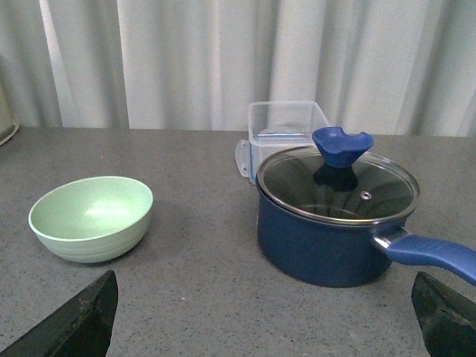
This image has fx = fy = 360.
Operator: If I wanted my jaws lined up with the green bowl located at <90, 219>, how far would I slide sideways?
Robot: 185 mm left
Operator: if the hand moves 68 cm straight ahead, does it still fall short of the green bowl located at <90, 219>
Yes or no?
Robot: no
